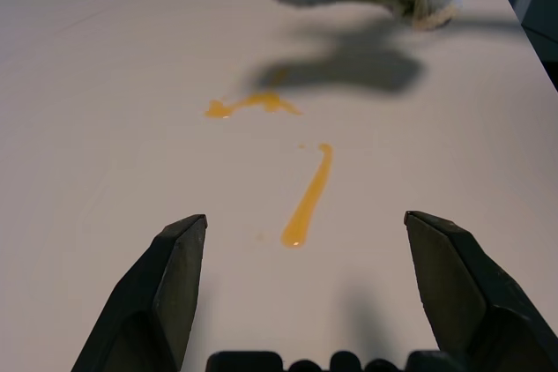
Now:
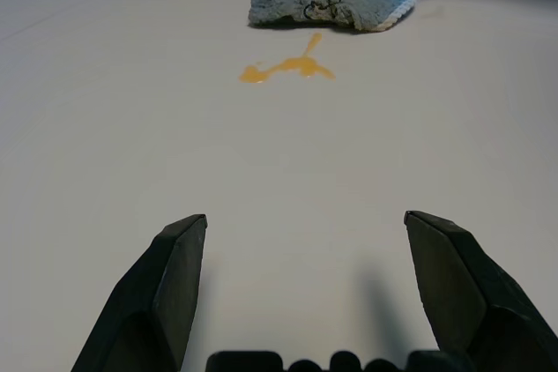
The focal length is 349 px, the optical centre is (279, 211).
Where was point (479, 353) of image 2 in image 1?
on the gripper
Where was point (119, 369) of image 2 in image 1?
on the gripper
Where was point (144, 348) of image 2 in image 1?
on the gripper
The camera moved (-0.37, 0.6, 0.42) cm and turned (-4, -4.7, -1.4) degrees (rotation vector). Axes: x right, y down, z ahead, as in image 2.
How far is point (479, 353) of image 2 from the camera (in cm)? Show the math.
In image 1: it moves with the camera, so can't triangulate
Estimated depth ≈ 8.4 cm
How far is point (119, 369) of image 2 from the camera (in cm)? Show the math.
In image 1: it moves with the camera, so can't triangulate
Estimated depth ≈ 6.7 cm
